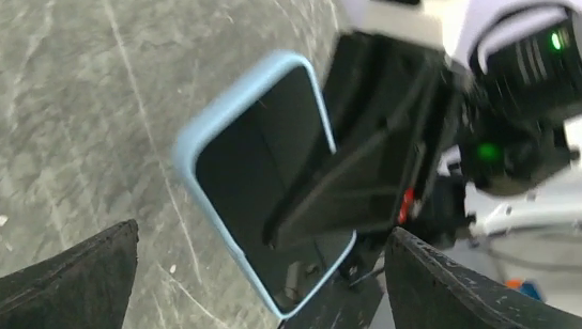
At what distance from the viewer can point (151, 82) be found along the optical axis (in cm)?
43.1

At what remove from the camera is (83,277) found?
0.350 ft

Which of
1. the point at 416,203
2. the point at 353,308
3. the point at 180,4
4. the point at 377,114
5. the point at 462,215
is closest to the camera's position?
the point at 377,114

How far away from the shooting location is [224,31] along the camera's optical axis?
0.521 metres

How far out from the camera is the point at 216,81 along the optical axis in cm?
49.3

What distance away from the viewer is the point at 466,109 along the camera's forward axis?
301 millimetres

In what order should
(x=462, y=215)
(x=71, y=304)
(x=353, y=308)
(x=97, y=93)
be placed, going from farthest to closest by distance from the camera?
(x=353, y=308)
(x=462, y=215)
(x=97, y=93)
(x=71, y=304)

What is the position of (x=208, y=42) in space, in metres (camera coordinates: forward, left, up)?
(0.498, 0.089, 0.131)

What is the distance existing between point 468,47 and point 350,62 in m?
0.544

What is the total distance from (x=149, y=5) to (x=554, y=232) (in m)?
0.762

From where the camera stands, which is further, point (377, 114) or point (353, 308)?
point (353, 308)

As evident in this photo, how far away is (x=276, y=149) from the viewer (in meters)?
0.206

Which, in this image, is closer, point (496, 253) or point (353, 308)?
point (353, 308)

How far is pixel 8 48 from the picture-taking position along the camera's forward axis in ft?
1.116

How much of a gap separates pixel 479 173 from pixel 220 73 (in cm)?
28.5

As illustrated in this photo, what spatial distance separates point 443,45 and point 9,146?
297 mm

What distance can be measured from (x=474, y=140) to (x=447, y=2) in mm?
138

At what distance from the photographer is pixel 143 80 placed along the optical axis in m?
0.425

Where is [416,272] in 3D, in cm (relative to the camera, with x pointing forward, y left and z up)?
(11.6, -3.1, -2.7)

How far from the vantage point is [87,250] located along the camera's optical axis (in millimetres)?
112

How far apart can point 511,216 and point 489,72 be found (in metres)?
0.272

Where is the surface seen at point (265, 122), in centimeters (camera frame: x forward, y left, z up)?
(19.4, 1.1, 1.8)

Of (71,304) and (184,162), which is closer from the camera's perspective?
(71,304)
